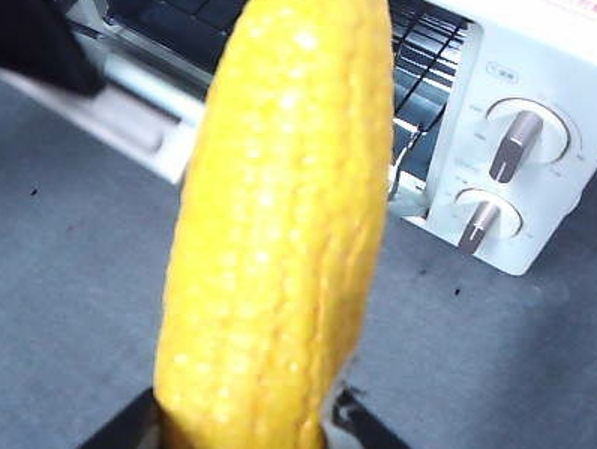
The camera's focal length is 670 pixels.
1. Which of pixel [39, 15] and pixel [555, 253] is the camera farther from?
pixel [555, 253]
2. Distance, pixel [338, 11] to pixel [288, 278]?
about 4.4cm
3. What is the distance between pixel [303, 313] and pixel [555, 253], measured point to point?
about 38.0cm
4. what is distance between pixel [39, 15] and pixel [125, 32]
about 17.8cm
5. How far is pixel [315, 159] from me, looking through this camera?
about 10.9cm
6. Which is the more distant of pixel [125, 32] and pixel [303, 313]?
pixel [125, 32]
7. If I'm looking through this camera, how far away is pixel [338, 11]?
about 11.3cm
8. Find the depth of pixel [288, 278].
about 10.8cm
